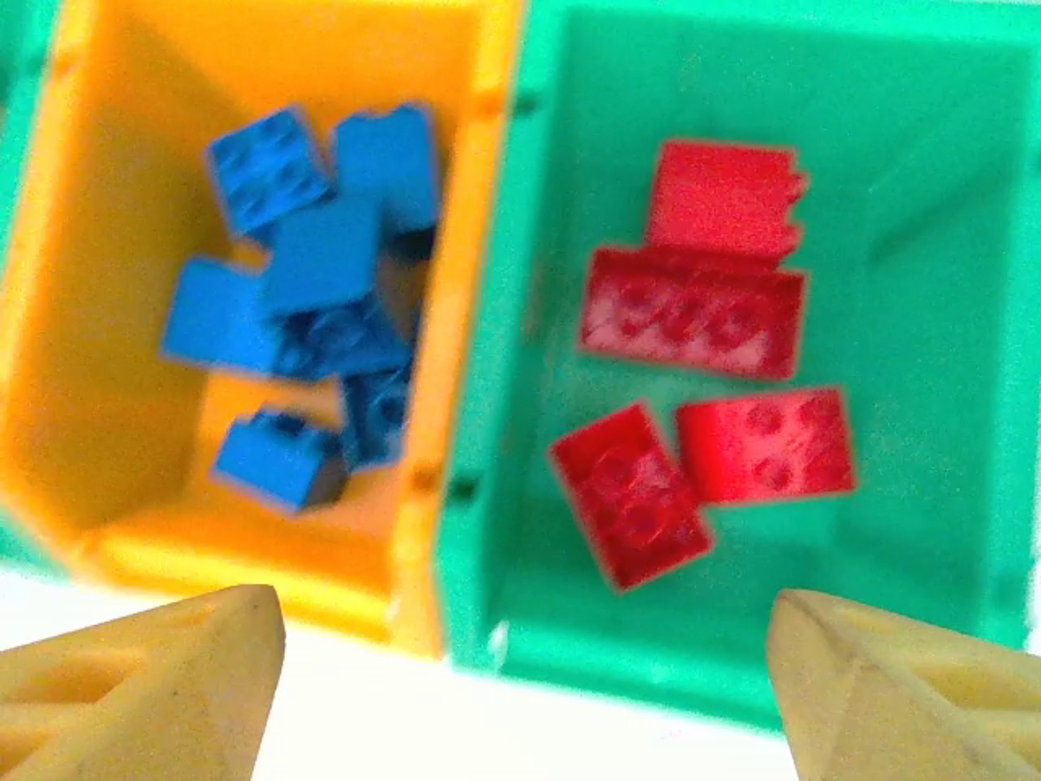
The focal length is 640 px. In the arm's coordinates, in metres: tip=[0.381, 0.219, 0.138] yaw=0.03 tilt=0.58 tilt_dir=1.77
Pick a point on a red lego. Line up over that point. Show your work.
Red lego: at (635, 503)
Going straight down, the gripper lands at: (563, 530)
Gap right in the picture ≈ 0.021 m
Gap up in the picture ≈ 0.010 m
Picture right, in the arm's axes = (cos(yaw), sin(yaw)) = (cos(0.03), sin(0.03)) = (1.000, 0.030)
Picture up, in the arm's axes = (-sin(yaw), cos(yaw)) = (-0.030, 1.000)
Move = gap right × picture right + gap up × picture up = 0.021 × (1.000, 0.030) + 0.010 × (-0.030, 1.000) = (0.021, 0.011) m
Goal = tip + move = (0.381, 0.219) + (0.021, 0.011) = (0.402, 0.230) m
Length of the move = √(0.021² + 0.011²) = 0.024 m
Lined up before moving (within 0.02 m)? 0.024 ≥ 0.02, so no
